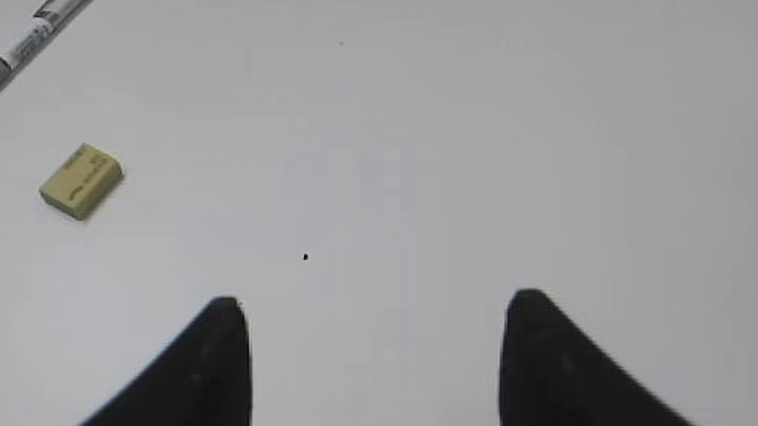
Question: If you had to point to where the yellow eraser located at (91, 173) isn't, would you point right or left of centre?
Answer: right

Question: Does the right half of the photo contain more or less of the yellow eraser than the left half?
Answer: less

